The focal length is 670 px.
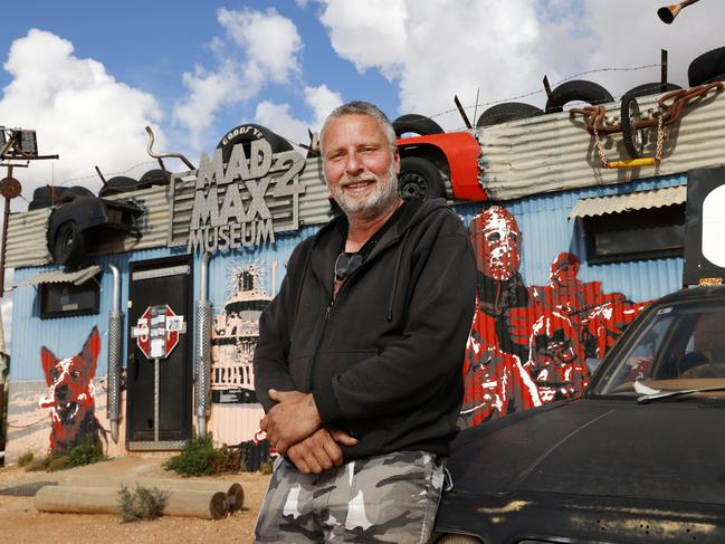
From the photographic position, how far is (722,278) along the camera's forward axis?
3.91m

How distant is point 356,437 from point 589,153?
7.34 m

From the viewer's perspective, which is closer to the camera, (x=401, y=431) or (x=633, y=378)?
(x=401, y=431)

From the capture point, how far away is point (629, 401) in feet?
8.61

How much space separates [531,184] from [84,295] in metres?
8.53

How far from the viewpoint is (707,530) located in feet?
4.80

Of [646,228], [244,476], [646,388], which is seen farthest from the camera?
[244,476]

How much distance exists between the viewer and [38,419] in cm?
1264

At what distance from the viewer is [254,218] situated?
1078 centimetres

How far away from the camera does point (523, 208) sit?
880 centimetres

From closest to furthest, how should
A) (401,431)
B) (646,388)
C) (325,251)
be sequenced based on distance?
(401,431) < (325,251) < (646,388)

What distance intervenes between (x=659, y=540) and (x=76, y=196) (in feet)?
44.0

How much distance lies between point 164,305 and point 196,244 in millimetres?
1226

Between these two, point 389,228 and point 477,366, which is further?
point 477,366

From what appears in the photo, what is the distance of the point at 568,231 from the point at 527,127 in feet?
4.87

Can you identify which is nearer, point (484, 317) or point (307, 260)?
point (307, 260)

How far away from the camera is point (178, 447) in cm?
1098

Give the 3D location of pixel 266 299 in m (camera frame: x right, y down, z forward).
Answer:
(-1.51, 0.44, 10.57)

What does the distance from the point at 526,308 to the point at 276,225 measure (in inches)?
164

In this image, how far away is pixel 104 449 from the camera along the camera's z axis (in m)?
11.7

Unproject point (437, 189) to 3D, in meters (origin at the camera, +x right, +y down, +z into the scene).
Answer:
(0.97, -1.07, 8.69)

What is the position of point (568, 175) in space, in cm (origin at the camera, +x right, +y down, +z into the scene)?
(260, -122, 848)

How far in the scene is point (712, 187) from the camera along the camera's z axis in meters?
4.25
